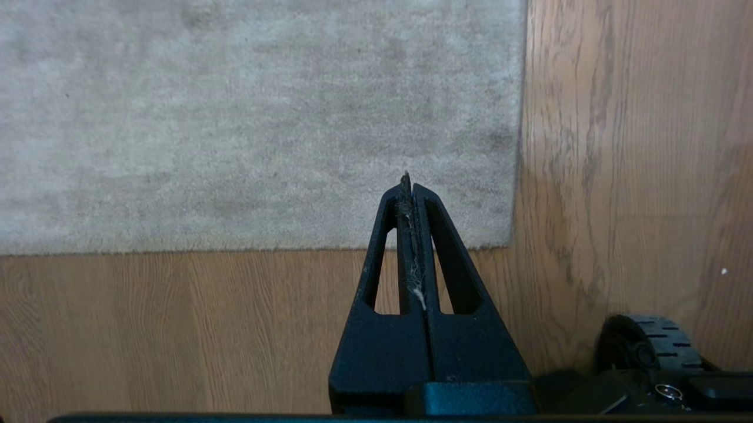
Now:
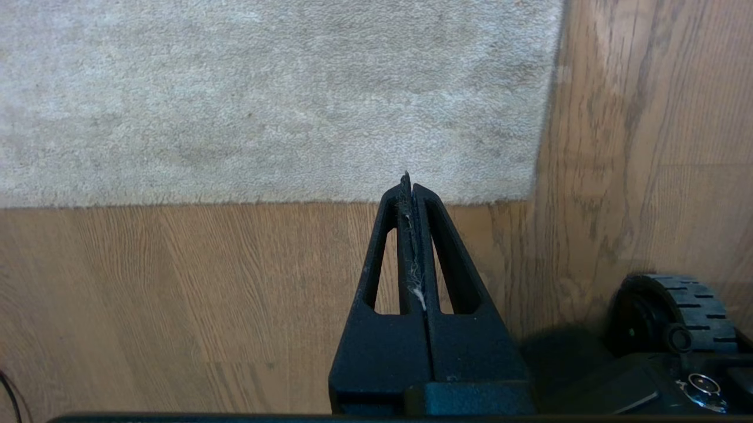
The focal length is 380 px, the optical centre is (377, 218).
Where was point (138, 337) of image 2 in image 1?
[148, 384]
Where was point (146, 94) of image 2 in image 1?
[193, 157]
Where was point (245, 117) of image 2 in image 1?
[272, 176]
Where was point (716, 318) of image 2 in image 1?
[682, 346]
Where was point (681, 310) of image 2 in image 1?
[650, 339]
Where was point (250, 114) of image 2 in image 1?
[276, 173]
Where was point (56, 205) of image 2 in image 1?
[99, 251]
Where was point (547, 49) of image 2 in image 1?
[511, 124]
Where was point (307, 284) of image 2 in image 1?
[314, 328]
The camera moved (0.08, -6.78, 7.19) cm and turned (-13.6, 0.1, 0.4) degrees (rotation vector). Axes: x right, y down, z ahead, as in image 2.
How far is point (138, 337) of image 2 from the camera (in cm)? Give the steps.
Match in image 1: (148, 384)
Lens distortion: small
With the camera's turn undone = (148, 384) rotated by (13.6, -0.1, -0.4) degrees = (164, 287)
Disparity in y = 287 − 337 = -50 px
Pixels from centre = 287 − 218 = 69 px
Depth = (focal length × move down − pixels from centre × move ahead) / disparity = (380 × (-6.78) − 69 × 7.19) / (-50) = (-2576.4 − 496.11) / (-50) = -3072.51 / (-50) = 61.5 cm
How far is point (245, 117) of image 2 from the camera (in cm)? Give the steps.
Match in image 1: (272, 176)
Lens distortion: small
With the camera's turn undone = (272, 176) rotated by (13.6, -0.1, -0.4) degrees = (265, 81)
Disparity in y = 81 − 117 = -36 px
Pixels from centre = 81 − 218 = -137 px
Depth = (focal length × move down − pixels from centre × move ahead) / disparity = (380 × (-6.78) − (-137) × 7.19) / (-36) = (-2576.4 − (-985.03)) / (-36) = -1591.37 / (-36) = 44.2 cm
